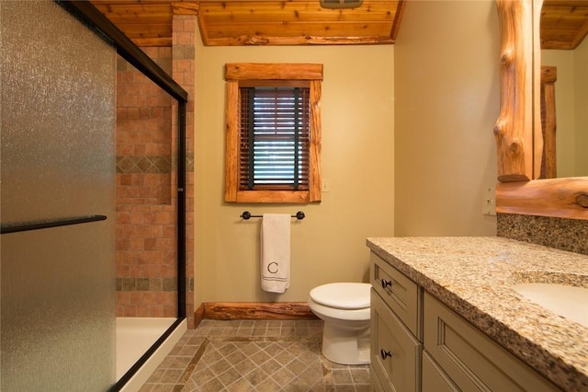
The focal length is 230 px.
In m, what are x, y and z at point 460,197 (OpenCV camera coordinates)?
(0.86, 0.01, 1.18)

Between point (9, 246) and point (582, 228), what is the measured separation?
1795 mm

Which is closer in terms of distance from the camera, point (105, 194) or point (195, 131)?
point (105, 194)

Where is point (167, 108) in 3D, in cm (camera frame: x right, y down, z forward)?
(-106, -73, 190)

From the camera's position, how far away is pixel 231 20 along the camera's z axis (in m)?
1.85

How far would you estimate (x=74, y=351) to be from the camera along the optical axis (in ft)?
2.96

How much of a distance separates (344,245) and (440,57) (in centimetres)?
144

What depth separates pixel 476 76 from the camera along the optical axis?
108 cm

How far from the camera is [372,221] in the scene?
1.94m

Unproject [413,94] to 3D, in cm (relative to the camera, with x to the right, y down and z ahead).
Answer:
(86, -72, 162)

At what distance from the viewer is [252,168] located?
1.93 m

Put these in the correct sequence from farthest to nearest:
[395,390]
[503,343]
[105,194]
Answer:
[105,194], [395,390], [503,343]

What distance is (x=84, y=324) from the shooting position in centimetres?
94

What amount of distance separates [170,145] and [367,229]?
180cm

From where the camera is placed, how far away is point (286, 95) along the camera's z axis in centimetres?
194

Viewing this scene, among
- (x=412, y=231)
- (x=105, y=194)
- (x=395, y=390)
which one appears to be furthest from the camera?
(x=412, y=231)

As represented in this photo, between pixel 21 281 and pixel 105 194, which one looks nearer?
pixel 21 281

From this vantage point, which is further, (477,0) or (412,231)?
(412,231)

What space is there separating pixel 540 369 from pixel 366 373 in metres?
1.32

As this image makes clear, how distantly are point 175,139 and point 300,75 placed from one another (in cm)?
114

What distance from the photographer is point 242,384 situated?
123 cm

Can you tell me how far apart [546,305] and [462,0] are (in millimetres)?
1443

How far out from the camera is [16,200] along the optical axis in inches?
28.9
